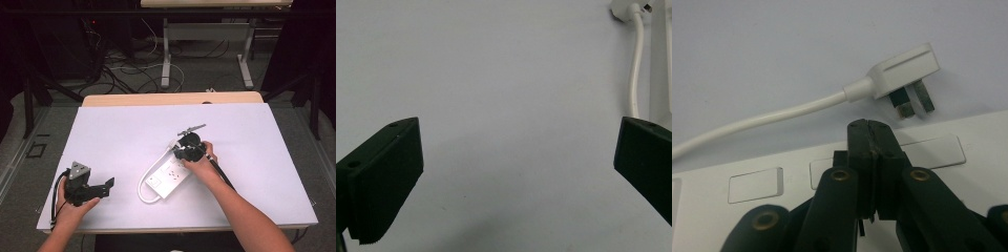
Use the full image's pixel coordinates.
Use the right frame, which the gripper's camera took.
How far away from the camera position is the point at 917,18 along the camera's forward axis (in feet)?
0.557

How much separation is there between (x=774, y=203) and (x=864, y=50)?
0.391ft

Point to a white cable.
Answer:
(745, 123)

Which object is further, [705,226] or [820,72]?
[820,72]

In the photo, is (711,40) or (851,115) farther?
(711,40)

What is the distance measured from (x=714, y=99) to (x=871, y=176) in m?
0.153

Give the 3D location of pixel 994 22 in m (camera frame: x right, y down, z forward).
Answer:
(0.108, -0.072, 0.155)

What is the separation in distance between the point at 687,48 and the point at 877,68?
0.603 ft

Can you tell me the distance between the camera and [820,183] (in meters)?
0.066

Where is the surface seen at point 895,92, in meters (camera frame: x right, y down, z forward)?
(0.031, -0.019, 0.128)

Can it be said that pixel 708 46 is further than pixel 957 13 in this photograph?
Yes

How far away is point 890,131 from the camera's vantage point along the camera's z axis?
0.087 m

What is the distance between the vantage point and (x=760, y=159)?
122mm

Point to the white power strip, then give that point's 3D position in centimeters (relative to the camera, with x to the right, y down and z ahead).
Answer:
(918, 158), at (3.7, 1.5, 10.6)

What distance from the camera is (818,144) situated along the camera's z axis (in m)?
0.146

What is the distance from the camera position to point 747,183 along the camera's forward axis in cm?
11.8

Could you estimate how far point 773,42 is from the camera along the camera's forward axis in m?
0.189

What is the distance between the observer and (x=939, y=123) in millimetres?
110

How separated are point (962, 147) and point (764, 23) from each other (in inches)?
7.26
